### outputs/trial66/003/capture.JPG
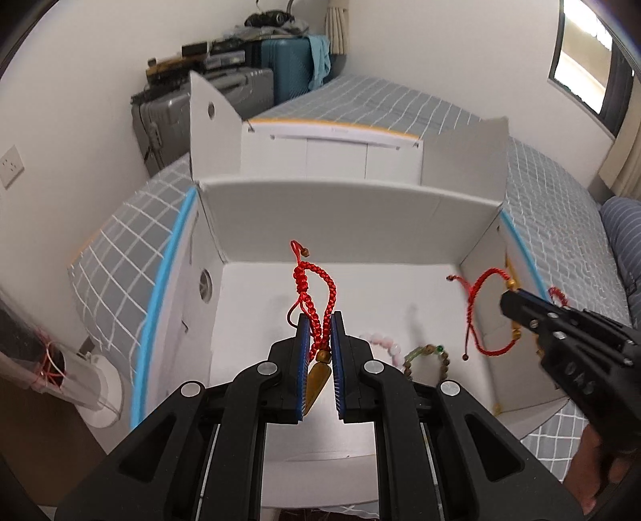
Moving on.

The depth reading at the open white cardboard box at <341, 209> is 23.2 centimeters.
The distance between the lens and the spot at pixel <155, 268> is 27.1 centimeters.
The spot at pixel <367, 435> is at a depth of 18.9 centimeters.
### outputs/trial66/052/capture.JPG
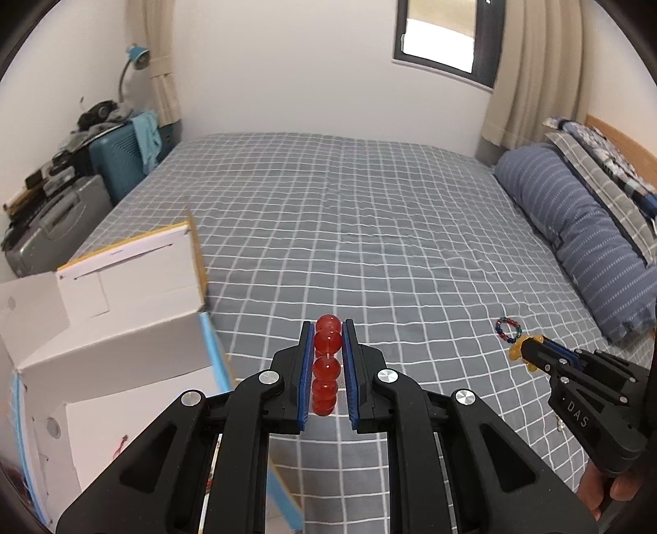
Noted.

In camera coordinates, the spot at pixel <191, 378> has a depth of 28.9 centimeters.
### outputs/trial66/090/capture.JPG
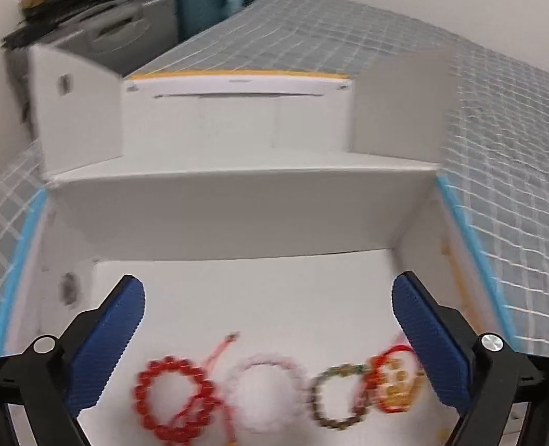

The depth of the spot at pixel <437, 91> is 24.6 centimeters.
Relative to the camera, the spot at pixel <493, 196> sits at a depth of 42.2 centimeters.
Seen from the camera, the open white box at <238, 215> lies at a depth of 26.8 centimeters.
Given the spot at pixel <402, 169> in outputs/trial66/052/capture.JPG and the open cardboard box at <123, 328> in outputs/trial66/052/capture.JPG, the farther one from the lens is the spot at pixel <402, 169> in outputs/trial66/052/capture.JPG.
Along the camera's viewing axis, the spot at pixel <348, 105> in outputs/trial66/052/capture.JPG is 90.3 centimeters out.
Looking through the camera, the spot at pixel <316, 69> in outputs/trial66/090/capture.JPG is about 65.6 centimeters away.
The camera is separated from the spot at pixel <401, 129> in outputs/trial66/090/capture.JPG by 31.2 centimeters.
